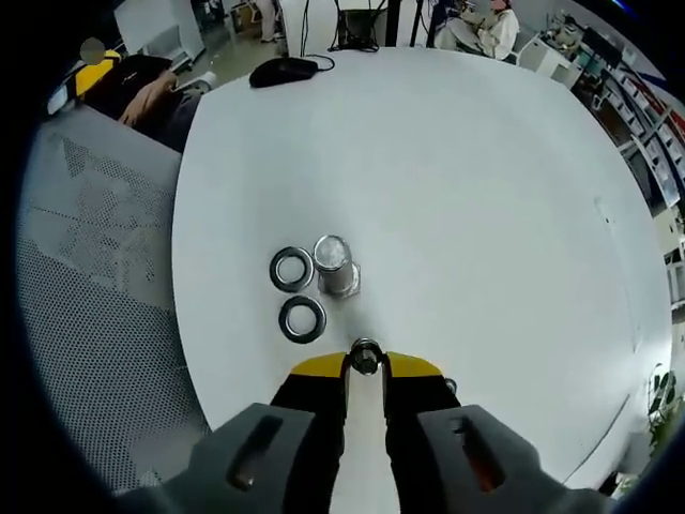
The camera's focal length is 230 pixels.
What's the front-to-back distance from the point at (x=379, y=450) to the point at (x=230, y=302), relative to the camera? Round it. 4 cm
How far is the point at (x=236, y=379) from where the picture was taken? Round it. 14 cm
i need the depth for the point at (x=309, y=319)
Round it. 16 cm
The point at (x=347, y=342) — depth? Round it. 15 cm
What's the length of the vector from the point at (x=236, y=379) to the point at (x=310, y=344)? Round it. 7 cm
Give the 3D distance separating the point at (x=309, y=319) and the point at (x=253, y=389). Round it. 8 cm
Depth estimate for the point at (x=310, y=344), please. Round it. 15 cm
